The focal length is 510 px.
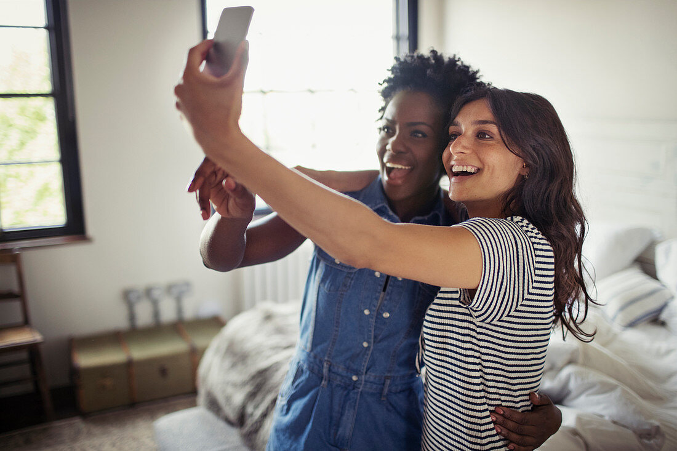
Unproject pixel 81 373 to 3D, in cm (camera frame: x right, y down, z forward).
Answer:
(-137, 79, 274)

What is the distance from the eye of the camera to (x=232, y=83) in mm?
582

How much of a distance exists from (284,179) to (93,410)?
2.78m

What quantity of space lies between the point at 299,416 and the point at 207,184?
552 millimetres

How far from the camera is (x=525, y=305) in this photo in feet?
2.67

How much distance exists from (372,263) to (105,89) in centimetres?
288

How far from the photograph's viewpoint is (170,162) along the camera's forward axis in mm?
3230

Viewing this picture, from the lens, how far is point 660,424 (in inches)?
58.2

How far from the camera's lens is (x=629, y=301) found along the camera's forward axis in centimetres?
197

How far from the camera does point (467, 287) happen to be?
2.43 feet

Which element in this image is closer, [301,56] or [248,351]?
[248,351]

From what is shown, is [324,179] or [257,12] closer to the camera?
[324,179]

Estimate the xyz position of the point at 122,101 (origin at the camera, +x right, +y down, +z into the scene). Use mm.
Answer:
(-1290, -740, 3078)

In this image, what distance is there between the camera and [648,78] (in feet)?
7.51

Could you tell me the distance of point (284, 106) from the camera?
3539 millimetres

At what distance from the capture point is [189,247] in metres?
3.38

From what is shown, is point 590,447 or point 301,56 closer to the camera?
point 590,447

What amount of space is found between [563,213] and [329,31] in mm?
3031

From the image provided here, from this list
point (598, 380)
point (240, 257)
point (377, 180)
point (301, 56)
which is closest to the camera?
point (240, 257)

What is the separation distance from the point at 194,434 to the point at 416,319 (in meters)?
1.37

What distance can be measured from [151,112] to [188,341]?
1409mm

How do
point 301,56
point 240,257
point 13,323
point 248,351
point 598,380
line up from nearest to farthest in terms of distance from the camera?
point 240,257
point 598,380
point 248,351
point 13,323
point 301,56

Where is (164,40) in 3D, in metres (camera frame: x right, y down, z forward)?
(-1.06, -1.12, 3.12)
